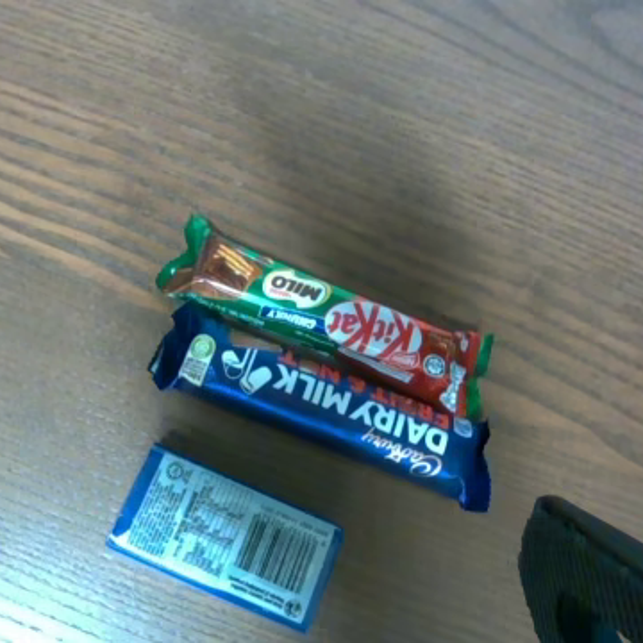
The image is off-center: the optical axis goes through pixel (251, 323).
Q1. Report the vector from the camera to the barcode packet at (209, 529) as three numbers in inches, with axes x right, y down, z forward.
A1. (-0.6, 2.9, 8.0)

